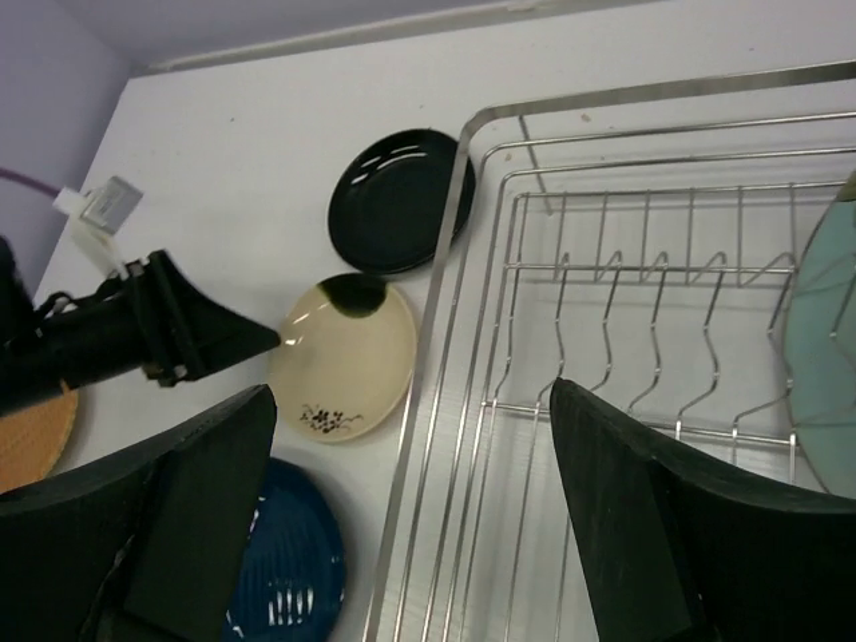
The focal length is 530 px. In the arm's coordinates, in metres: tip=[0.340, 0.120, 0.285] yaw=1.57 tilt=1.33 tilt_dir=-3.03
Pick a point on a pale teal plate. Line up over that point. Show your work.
Pale teal plate: at (823, 335)
Going straight down, the gripper lands at: (574, 493)
Offset right in the image ≈ 0.161 m
Offset up in the image ≈ 0.078 m
Image right, in the arm's axes = (cos(yaw), sin(yaw)) = (cos(1.57), sin(1.57)) = (0.001, 1.000)
Image up, in the arm's axes = (-sin(yaw), cos(yaw)) = (-1.000, 0.001)
Move = offset right × image right + offset up × image up = 0.161 × (0.001, 1.000) + 0.078 × (-1.000, 0.001) = (-0.078, 0.161) m
New position = tip + move = (0.340, 0.120) + (-0.078, 0.161) = (0.262, 0.281) m
Length of the move = √((-0.078)² + 0.161²) = 0.179 m
Already lined up (within 0.02 m)? 0.179 ≥ 0.02, so no
